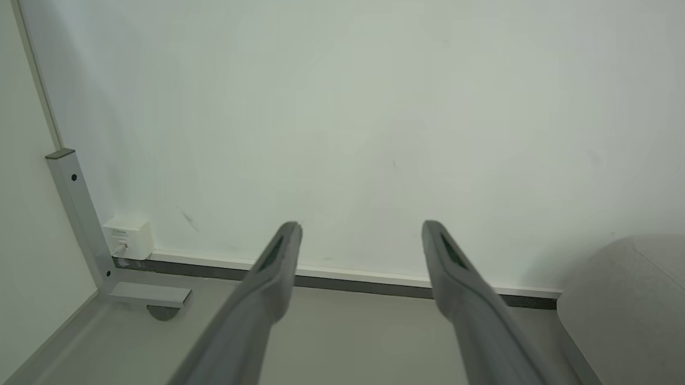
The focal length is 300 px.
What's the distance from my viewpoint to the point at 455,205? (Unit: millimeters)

670

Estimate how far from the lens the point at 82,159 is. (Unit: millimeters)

672

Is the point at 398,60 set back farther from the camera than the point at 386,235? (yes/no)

no

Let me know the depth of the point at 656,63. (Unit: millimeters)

514

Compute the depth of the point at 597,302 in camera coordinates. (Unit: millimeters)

526

